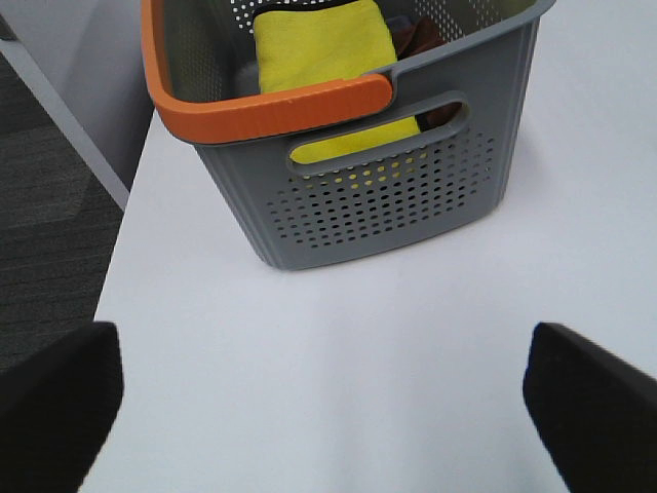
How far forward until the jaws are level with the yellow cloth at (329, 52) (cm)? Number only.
41.4

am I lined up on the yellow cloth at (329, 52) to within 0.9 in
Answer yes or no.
No

